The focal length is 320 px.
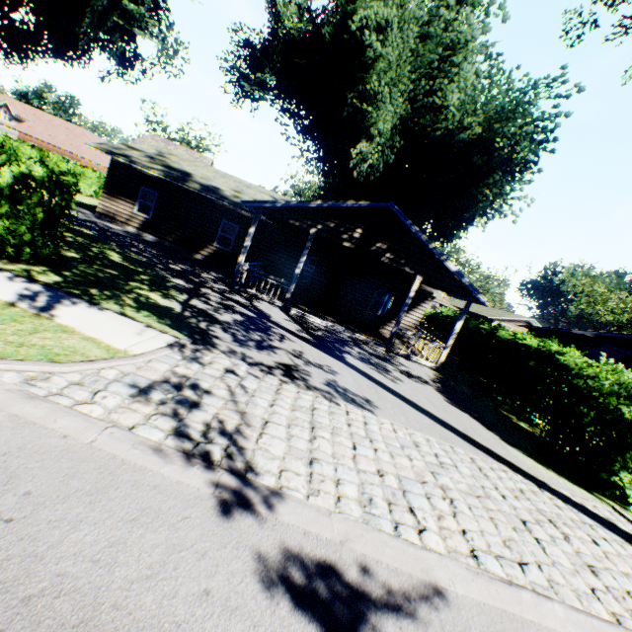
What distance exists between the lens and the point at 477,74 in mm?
26797

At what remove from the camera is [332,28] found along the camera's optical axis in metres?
20.5

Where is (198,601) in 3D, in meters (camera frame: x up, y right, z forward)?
(-2.04, -0.83, 2.25)

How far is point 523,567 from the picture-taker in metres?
3.92

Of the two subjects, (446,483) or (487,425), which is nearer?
(446,483)

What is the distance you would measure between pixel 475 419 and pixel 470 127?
18.1 m

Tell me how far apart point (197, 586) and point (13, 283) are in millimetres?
6276

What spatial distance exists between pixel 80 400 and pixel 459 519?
5065mm

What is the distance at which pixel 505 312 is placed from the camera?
172 ft

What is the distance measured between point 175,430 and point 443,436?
5.82 meters

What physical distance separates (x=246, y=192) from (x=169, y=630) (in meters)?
21.1

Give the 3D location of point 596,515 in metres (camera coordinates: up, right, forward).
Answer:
(-3.96, 5.56, 6.25)

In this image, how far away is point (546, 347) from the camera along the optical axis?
1115cm

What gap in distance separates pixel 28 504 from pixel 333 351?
8.61m

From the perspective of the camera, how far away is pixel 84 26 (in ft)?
62.9

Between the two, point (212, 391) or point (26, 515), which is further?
point (212, 391)

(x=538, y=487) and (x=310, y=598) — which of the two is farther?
(x=538, y=487)

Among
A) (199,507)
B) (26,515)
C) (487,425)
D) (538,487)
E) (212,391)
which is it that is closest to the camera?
(26,515)

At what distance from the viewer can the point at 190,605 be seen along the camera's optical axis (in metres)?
2.21

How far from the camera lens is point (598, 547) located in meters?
5.04

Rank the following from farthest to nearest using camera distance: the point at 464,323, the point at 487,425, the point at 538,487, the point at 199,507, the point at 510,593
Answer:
the point at 464,323 > the point at 487,425 > the point at 538,487 > the point at 510,593 > the point at 199,507

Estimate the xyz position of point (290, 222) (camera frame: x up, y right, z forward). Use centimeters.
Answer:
(400, -108, 1355)

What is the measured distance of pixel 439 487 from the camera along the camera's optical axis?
487cm
